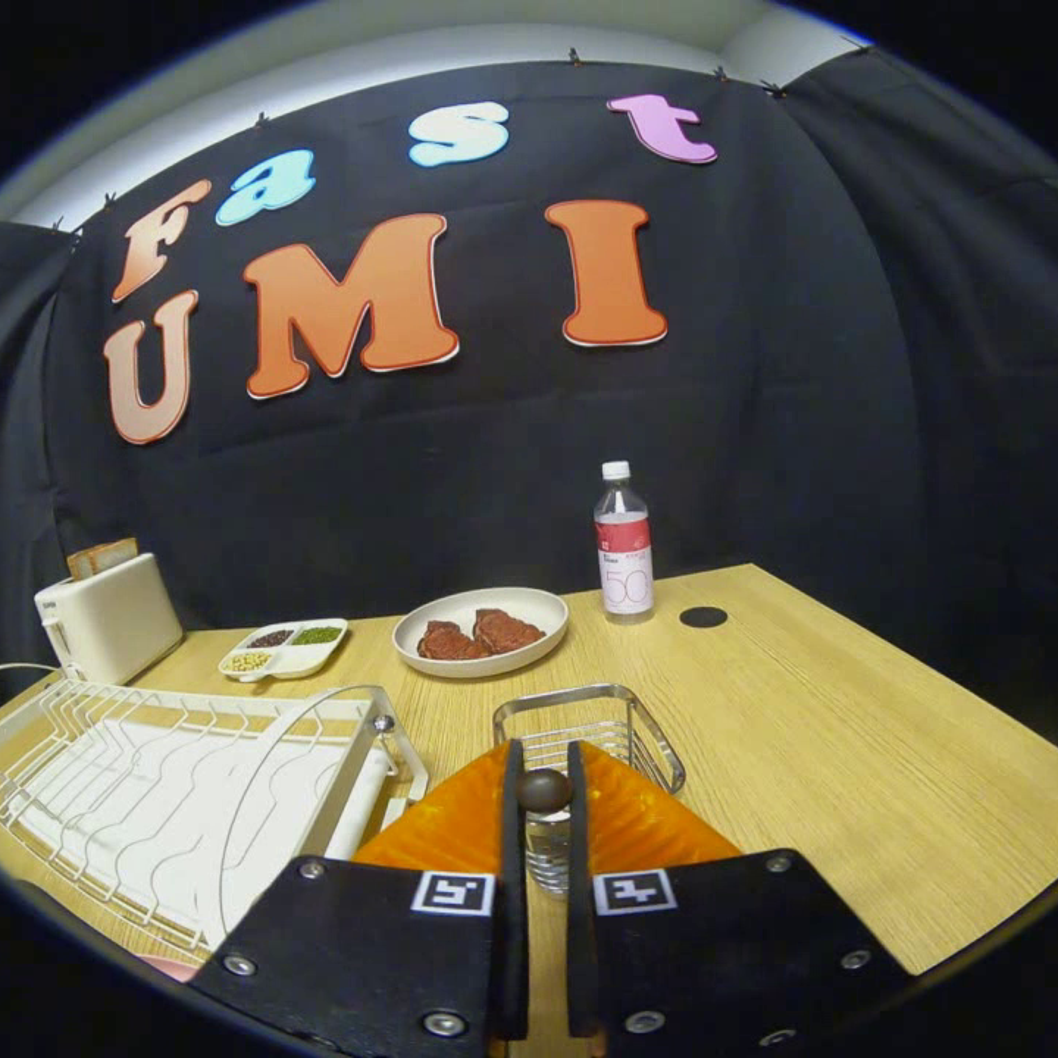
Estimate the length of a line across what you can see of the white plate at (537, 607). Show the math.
Actual size ≈ 18.2 cm
Opposite edges: (395, 647), (568, 618)
Size in pixels = √((568 − 395)² + (647 − 618)²) = 175 px
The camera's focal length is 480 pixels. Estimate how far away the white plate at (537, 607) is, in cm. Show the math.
Depth = focal length × actual size ÷ size in pixels = 480 × 18.2 ÷ 175 = 49.9 cm
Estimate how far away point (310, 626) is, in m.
0.558
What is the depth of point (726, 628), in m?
0.443
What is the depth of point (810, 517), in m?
0.652
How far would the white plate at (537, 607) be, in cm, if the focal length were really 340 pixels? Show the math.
Depth = focal length × actual size ÷ size in pixels = 340 × 18.2 ÷ 175 = 35.4 cm
